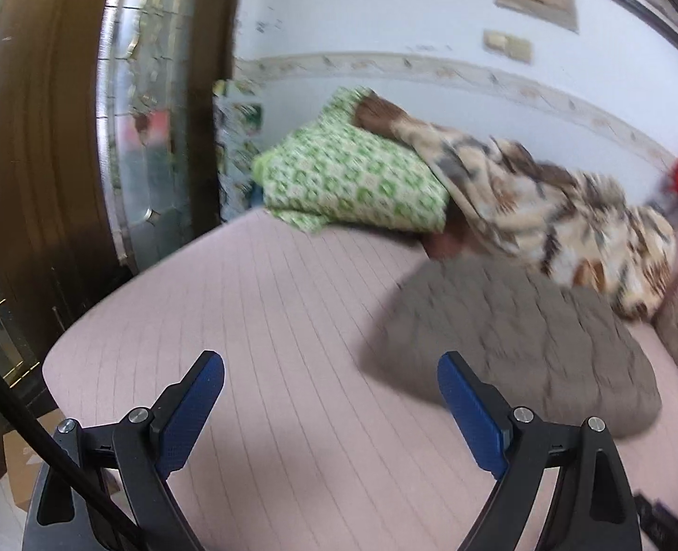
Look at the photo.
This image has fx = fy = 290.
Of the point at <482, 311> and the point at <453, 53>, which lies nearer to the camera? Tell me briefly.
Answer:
The point at <482, 311> is the nearer one.
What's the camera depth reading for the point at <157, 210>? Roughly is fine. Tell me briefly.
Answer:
Estimated at 84 cm.
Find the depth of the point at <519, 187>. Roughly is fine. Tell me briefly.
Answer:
65 cm or so.
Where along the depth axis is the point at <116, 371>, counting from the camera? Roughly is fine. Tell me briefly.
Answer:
Approximately 30 cm.
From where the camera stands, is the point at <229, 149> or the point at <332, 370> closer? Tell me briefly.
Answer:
The nearer one is the point at <332, 370>.
